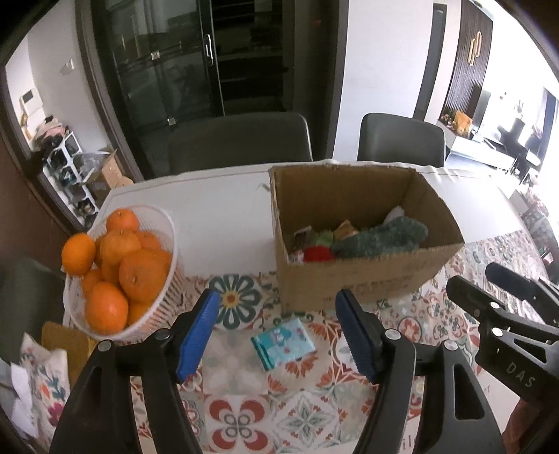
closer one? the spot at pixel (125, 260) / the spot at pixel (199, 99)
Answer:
The spot at pixel (125, 260)
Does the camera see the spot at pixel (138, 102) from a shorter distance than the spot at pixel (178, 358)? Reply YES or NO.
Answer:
NO
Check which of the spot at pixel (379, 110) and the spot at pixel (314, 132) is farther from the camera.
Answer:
The spot at pixel (314, 132)
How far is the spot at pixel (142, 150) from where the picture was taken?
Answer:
1.312 m
